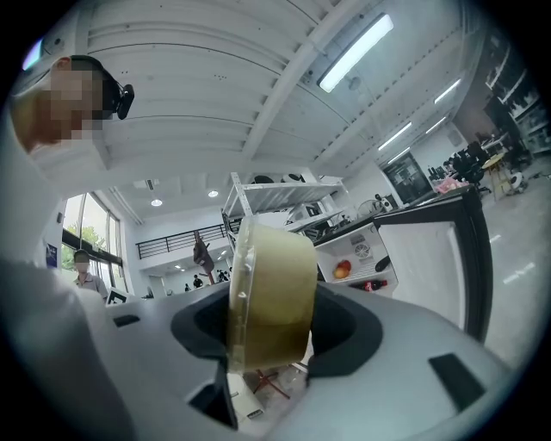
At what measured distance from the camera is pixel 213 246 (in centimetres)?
563.5

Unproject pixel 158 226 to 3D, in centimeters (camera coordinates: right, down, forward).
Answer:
(-507.0, 36.9, 457.2)

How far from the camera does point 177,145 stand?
129.7 centimetres

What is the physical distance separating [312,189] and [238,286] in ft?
5.97

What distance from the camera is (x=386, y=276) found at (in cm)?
56.3

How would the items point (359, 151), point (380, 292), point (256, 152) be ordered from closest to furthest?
point (380, 292), point (256, 152), point (359, 151)

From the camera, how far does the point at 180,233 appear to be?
5.04m

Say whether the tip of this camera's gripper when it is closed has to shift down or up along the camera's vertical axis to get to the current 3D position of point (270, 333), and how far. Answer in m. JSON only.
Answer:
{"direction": "down", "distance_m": 0.036}

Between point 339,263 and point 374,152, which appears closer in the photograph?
point 339,263

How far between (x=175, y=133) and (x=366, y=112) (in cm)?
325.4

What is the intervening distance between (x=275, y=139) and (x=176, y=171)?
62.72 inches

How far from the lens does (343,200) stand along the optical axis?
4.62 metres

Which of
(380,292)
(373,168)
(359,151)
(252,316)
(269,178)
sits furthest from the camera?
(373,168)

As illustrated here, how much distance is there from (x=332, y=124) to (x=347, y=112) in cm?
36.1

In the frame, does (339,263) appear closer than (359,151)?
Yes

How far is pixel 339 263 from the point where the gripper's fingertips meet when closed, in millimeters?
795

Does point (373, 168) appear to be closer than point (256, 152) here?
No

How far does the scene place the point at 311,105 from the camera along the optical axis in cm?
152.1

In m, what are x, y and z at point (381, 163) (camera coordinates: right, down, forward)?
(4.281, -2.216, 4.109)

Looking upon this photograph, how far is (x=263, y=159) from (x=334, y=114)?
1.51 meters

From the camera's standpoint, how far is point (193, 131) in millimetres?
1245

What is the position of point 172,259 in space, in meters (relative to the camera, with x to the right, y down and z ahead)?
(-4.542, 1.831, 4.768)

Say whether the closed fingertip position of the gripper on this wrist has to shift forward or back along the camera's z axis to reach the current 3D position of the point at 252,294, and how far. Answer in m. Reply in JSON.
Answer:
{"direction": "back", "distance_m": 0.024}

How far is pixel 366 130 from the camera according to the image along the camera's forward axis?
2415mm

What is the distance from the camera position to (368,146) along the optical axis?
323.5 centimetres

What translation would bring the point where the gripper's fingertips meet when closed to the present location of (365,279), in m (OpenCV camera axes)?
(0.549, 0.312, 0.538)

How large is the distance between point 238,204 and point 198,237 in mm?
492
